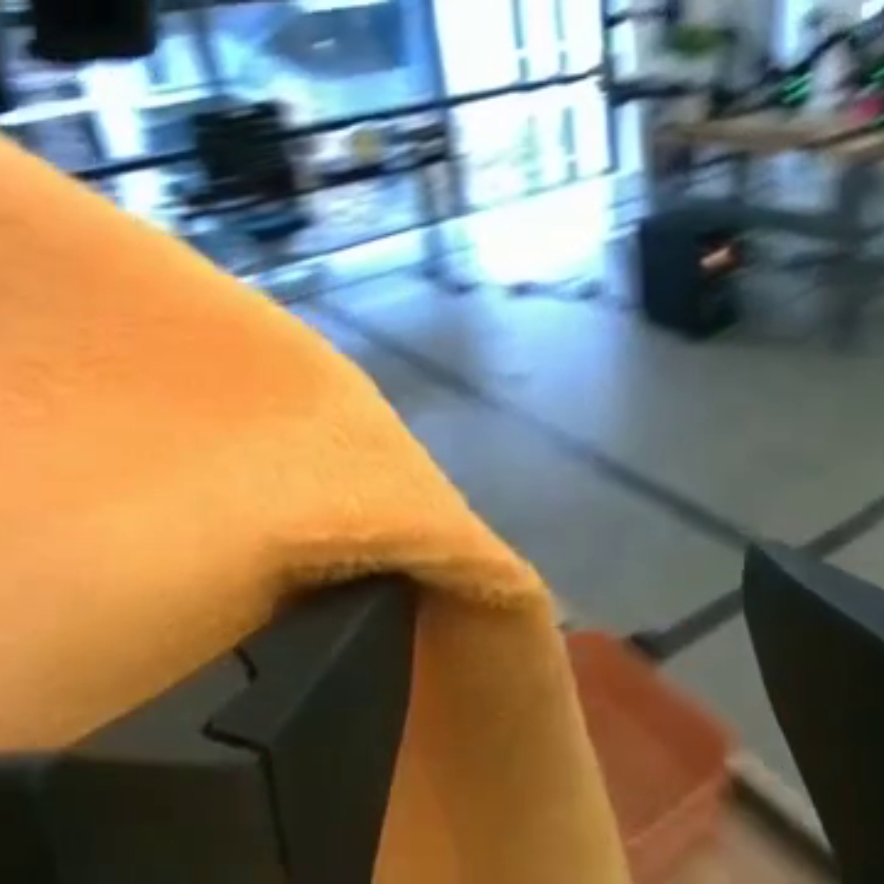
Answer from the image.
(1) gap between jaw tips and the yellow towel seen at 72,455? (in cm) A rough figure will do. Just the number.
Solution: 7
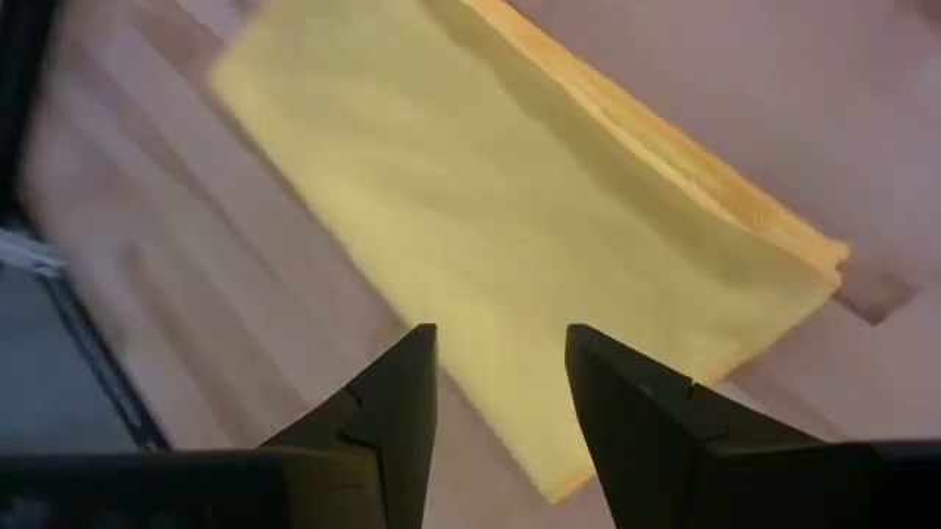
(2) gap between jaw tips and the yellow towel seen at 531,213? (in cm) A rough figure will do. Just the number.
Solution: 11
